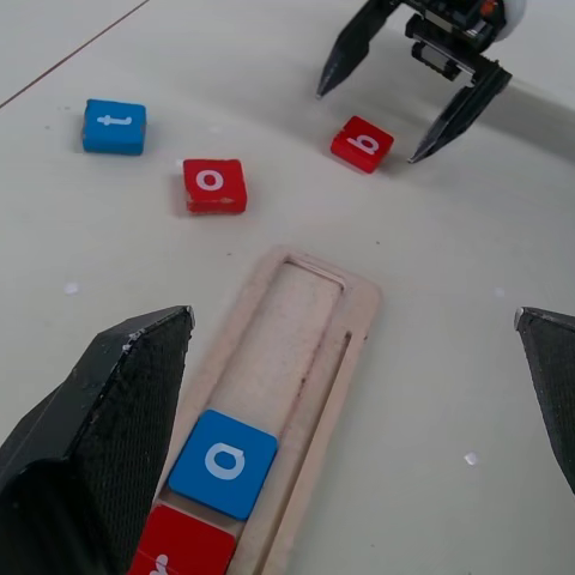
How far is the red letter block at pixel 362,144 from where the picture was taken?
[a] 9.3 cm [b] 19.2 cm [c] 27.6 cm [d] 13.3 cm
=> c
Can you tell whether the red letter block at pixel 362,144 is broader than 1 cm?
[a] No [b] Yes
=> b
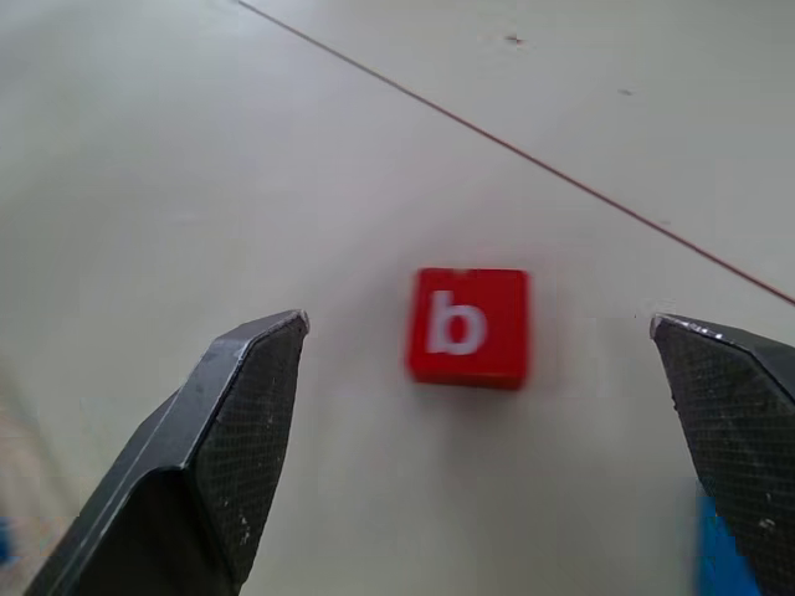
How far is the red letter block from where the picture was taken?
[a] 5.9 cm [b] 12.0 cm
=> b
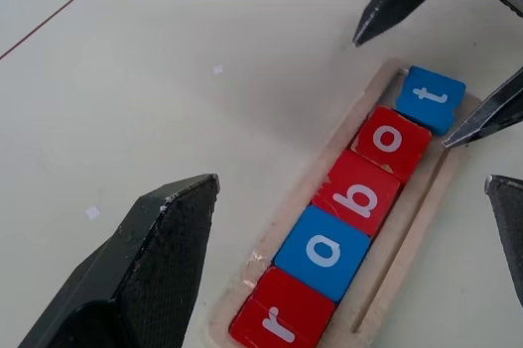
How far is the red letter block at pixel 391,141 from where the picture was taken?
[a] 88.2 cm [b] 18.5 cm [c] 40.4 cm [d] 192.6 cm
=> b
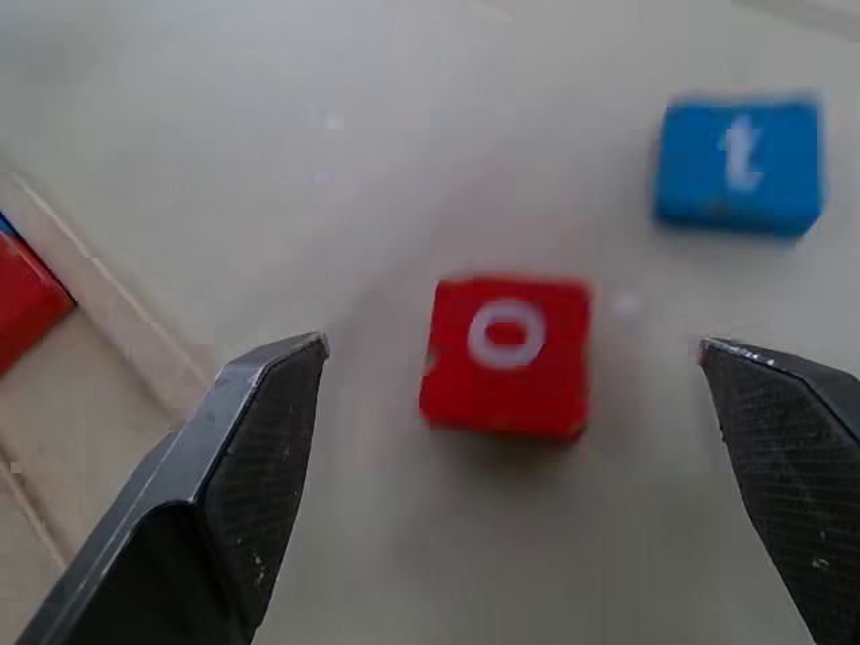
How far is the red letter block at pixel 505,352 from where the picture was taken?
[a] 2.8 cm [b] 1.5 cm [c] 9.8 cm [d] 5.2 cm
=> c
